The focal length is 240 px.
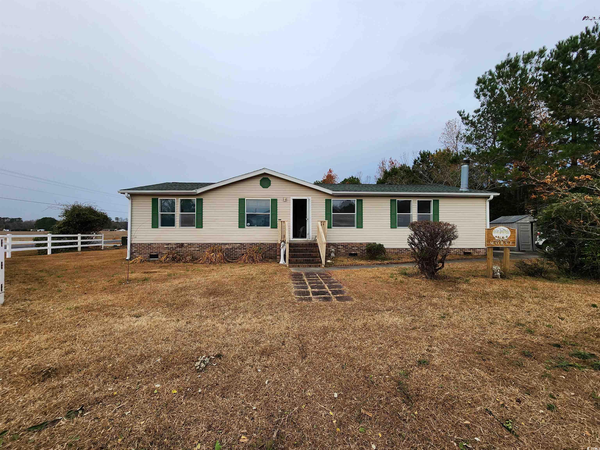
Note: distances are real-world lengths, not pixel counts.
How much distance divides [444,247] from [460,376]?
462cm

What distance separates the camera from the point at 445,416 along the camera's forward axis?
6.29 feet

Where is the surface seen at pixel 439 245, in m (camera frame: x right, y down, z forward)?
(3.64, 0.54, 6.29)

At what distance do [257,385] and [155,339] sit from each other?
1782 millimetres

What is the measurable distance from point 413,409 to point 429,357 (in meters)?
0.95

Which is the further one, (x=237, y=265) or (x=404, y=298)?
(x=237, y=265)

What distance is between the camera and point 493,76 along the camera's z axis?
51.3 feet

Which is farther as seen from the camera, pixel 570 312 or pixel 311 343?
pixel 570 312

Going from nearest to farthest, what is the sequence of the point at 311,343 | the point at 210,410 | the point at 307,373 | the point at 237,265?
1. the point at 210,410
2. the point at 307,373
3. the point at 311,343
4. the point at 237,265

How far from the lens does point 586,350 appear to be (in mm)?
2861

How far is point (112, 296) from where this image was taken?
5242 millimetres

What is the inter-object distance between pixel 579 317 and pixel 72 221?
886 inches

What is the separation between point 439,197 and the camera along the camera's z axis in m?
11.6

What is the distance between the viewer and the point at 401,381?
7.75 ft

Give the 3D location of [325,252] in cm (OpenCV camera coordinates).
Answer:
(95, 105, 912)

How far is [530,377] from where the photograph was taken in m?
2.37

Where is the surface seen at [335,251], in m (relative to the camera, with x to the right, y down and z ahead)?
(1.69, 1.25, 11.35)

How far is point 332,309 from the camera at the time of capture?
14.6 ft

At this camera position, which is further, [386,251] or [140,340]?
[386,251]

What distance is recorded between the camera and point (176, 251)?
10.9 m

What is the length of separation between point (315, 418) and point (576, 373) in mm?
2723

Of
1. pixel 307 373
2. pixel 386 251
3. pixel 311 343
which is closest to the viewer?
pixel 307 373

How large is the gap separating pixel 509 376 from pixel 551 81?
60.5 feet
